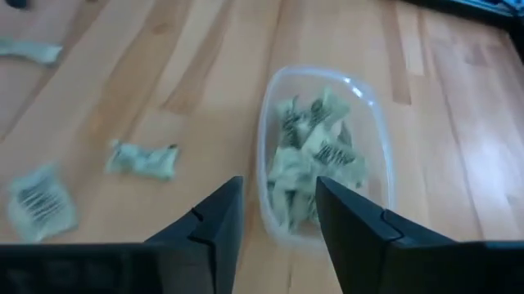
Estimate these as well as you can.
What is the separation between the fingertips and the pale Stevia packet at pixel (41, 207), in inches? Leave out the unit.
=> 6.8
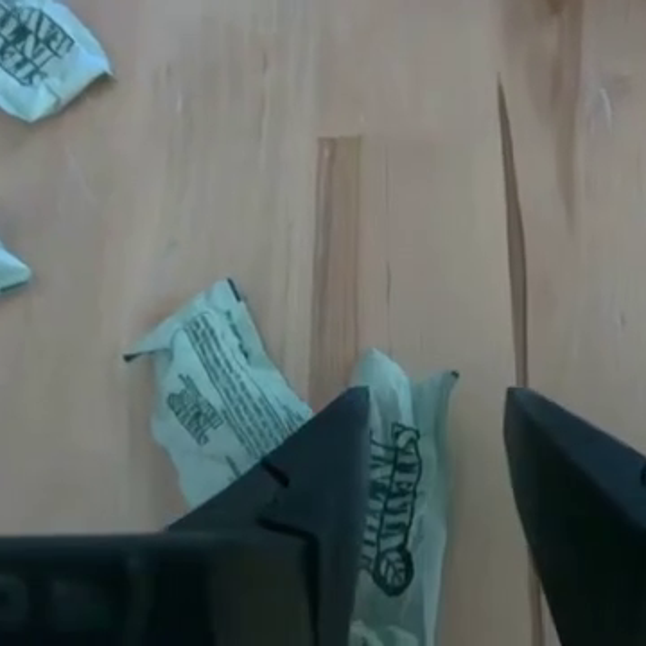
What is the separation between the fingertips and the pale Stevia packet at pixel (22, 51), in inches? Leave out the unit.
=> 5.6
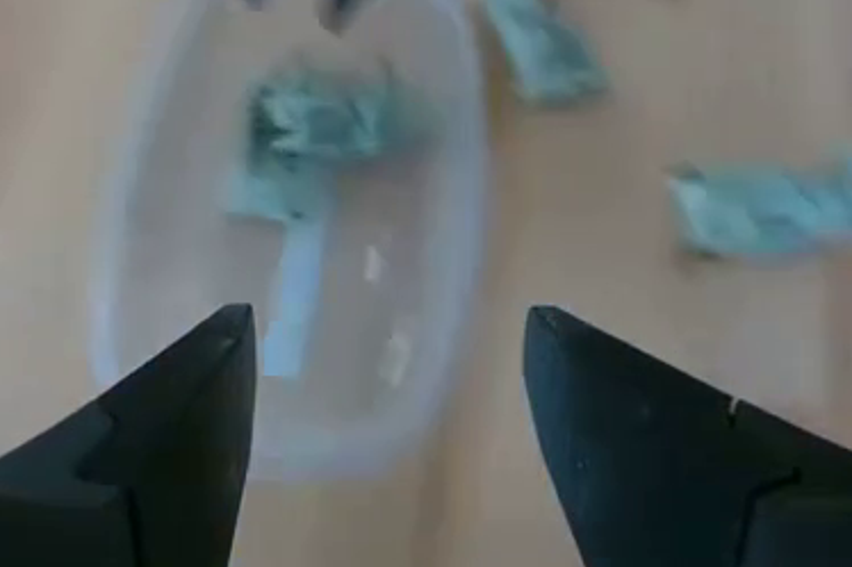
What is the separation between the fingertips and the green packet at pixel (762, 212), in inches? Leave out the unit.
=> 6.0
